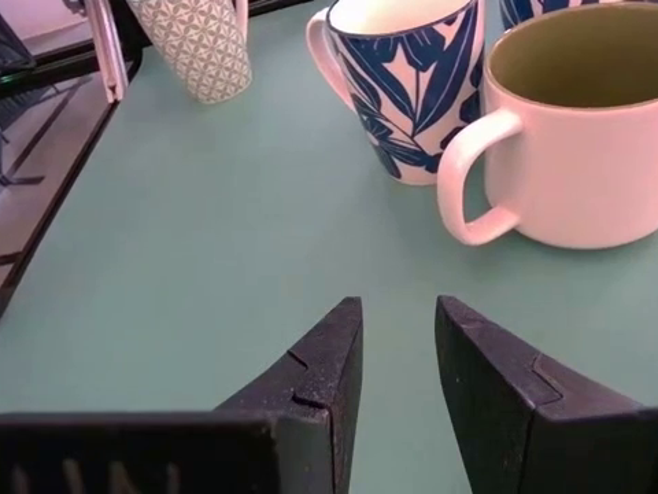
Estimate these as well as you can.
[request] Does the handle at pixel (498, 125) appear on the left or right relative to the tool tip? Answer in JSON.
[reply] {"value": "right"}
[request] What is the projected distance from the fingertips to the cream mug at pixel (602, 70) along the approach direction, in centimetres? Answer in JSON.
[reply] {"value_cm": 15.8}
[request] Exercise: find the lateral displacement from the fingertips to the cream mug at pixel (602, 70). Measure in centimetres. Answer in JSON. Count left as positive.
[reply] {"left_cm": -11.3}
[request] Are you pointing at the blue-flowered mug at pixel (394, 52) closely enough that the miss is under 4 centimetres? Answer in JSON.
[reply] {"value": false}
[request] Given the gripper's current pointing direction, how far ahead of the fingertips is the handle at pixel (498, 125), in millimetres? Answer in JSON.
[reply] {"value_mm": 98}
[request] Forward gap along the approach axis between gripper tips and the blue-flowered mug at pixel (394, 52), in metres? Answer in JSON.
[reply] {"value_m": 0.142}
